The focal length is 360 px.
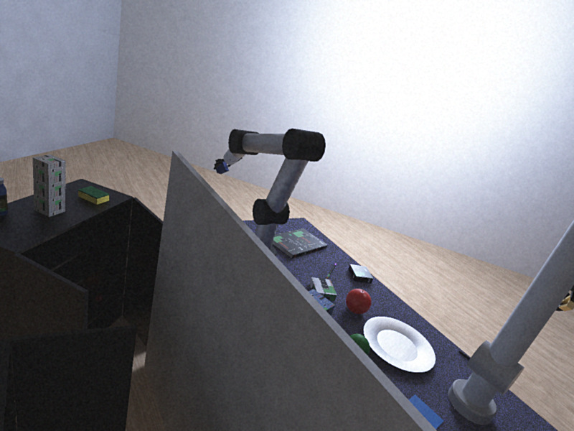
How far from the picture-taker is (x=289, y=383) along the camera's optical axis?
73.0 cm

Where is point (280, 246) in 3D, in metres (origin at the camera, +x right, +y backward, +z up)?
(-0.024, -1.410, -0.119)

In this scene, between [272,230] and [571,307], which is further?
[272,230]

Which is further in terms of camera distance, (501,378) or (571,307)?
(571,307)

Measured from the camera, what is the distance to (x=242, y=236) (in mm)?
871

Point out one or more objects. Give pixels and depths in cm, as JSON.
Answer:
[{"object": "book", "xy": [298, 243], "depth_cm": 146.7}, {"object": "plate", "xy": [400, 344], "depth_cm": 107.8}, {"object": "box", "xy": [323, 288], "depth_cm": 120.3}]

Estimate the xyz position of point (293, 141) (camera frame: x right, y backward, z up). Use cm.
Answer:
(2.0, -104.8, 21.6)

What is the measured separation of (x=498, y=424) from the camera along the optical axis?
904mm

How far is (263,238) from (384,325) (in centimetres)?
48.9

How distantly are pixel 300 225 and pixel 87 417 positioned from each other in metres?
1.061

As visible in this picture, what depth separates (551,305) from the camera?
780mm

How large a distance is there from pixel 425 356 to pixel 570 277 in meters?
0.447

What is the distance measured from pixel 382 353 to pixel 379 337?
0.246 ft

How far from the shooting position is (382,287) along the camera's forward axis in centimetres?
135.6

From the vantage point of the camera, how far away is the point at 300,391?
699mm

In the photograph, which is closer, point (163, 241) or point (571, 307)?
point (571, 307)

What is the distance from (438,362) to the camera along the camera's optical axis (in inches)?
41.56

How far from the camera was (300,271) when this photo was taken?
131.3 centimetres
